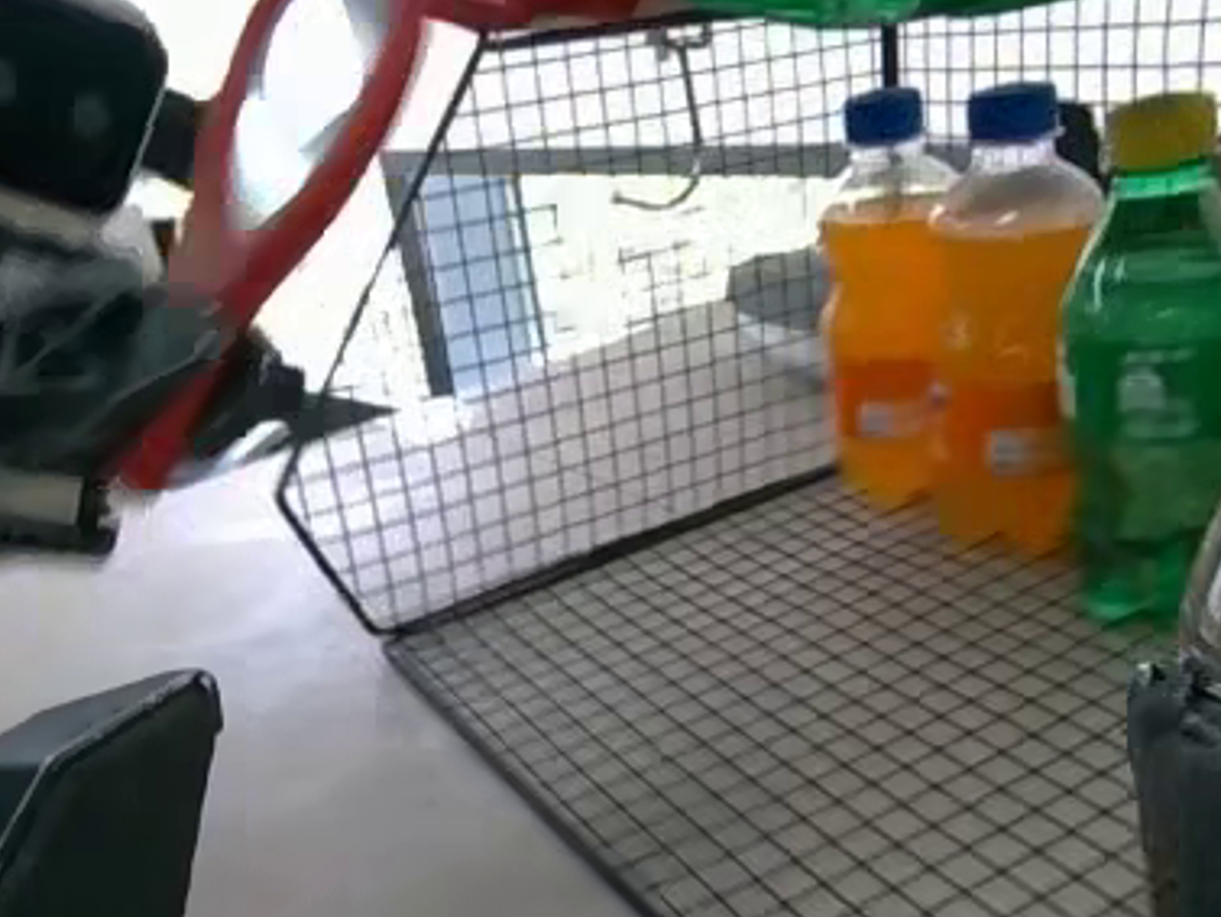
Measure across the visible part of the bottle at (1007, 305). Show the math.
True size ≈ 15.1 cm
Opposite edges: (987, 535), (1028, 87)
Size in pixels = √((1028 - 987)² + (535 - 87)²) = 450 px
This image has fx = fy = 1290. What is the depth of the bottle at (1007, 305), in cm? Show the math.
Depth = focal length · true size / size in pixels = 1290 · 15.1 / 450 = 43.3 cm
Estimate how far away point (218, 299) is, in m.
0.20
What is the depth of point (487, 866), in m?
0.35
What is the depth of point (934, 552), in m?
0.47
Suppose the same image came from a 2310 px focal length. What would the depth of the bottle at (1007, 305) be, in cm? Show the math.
Depth = focal length · true size / size in pixels = 2310 · 15.1 / 450 = 77.5 cm
